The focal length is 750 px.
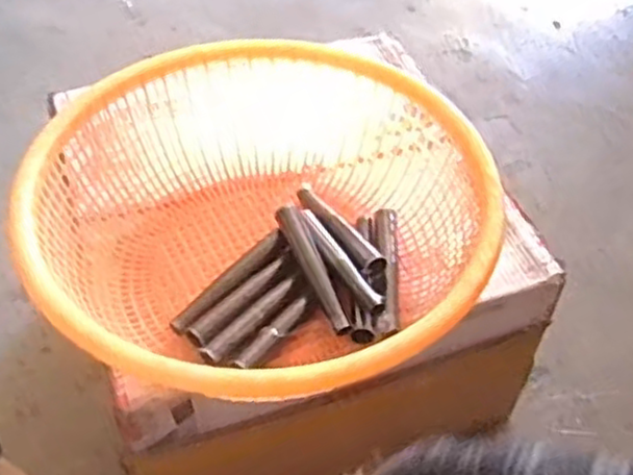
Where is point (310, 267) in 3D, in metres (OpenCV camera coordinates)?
(-0.005, 0.027, 0.692)

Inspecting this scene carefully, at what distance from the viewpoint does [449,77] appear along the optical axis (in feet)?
4.524

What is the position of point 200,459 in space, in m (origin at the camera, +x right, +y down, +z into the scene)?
(-0.132, 0.253, 0.858)

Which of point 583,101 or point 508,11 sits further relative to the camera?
point 508,11

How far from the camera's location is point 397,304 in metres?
0.700

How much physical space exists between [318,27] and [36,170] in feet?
3.066

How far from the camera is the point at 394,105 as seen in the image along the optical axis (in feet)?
2.506

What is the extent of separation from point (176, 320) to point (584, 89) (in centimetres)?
103.5

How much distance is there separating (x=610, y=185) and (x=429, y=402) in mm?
592

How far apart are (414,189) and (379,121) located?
0.085 metres

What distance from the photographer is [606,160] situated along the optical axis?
1.282 m

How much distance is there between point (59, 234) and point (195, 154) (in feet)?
0.650

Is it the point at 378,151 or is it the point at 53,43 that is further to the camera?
the point at 53,43

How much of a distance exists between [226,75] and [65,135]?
184 mm

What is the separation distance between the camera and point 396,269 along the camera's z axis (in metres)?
0.712

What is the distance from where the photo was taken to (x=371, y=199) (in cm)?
80.0

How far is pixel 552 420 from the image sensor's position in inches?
37.74

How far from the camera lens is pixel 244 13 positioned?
158.8 cm

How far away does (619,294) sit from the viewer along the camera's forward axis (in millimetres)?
1105

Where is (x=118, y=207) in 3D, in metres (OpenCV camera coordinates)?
(-0.199, -0.030, 0.760)

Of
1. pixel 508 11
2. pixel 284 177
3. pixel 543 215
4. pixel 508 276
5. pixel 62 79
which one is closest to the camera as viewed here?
pixel 508 276

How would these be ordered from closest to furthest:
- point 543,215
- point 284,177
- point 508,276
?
1. point 508,276
2. point 284,177
3. point 543,215

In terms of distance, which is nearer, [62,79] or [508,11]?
[62,79]
